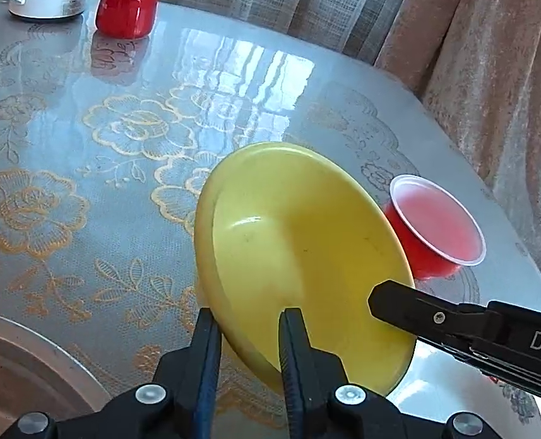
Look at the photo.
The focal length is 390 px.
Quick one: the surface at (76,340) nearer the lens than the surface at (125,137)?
Yep
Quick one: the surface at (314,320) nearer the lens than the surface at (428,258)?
Yep
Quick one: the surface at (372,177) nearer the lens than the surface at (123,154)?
Nope
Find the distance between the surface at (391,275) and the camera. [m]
0.190
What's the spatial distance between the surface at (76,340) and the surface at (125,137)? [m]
0.208
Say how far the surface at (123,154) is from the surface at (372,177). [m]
0.287
